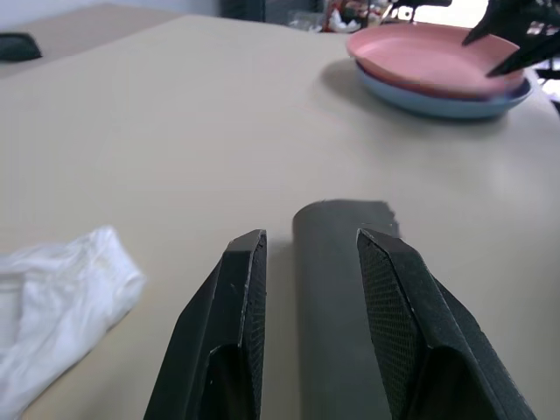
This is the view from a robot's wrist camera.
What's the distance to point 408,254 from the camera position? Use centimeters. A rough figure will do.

roughly 8 centimeters

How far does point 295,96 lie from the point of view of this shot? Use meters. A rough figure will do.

roughly 0.38 meters

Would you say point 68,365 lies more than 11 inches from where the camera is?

no

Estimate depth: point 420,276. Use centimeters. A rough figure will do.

roughly 7 centimeters

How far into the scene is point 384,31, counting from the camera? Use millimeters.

roughly 445 millimeters

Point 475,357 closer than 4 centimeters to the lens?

no

